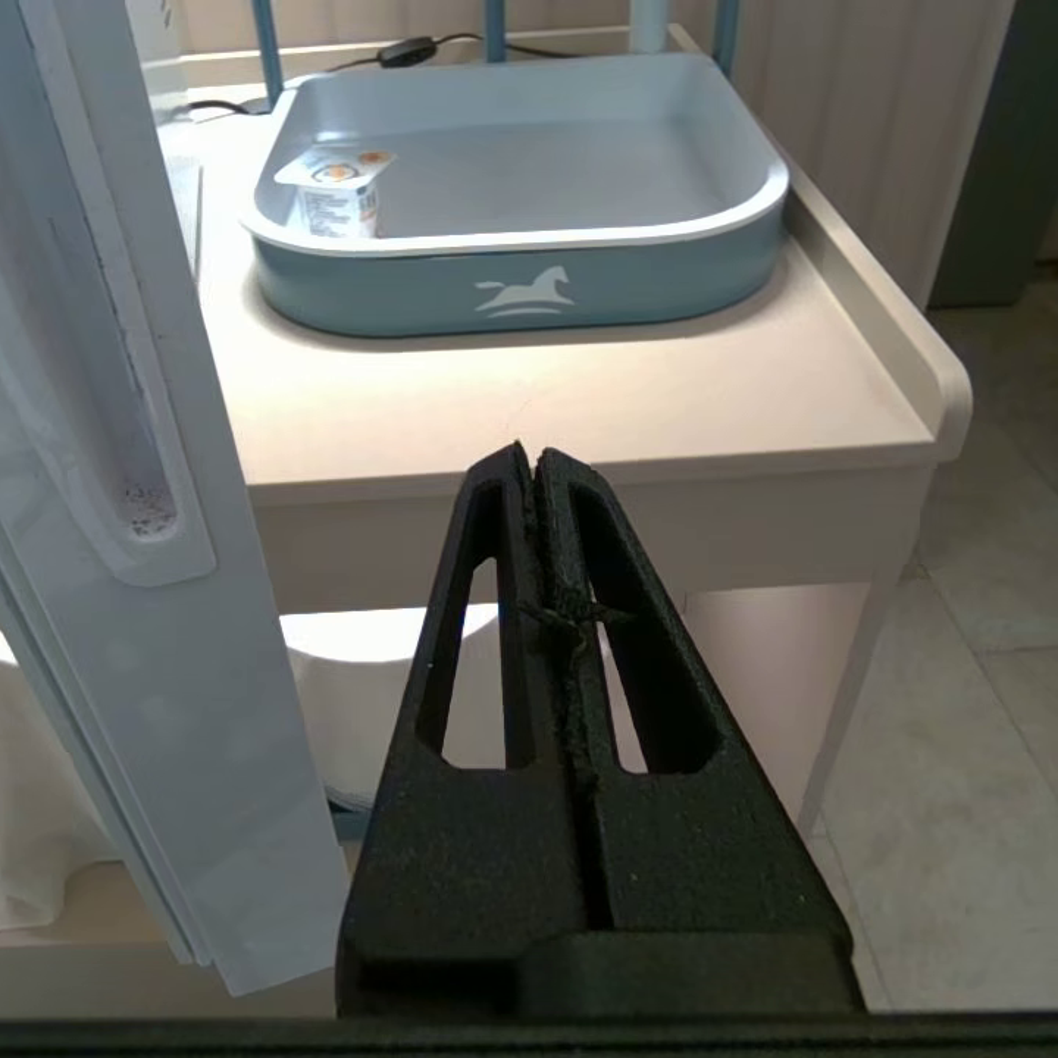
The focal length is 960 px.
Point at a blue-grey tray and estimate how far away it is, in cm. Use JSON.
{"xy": [523, 279], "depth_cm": 53.7}
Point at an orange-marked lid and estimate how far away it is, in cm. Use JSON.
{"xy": [338, 190], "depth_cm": 57.9}
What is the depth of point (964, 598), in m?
1.530
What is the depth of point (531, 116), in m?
0.796
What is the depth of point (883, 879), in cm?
122.5
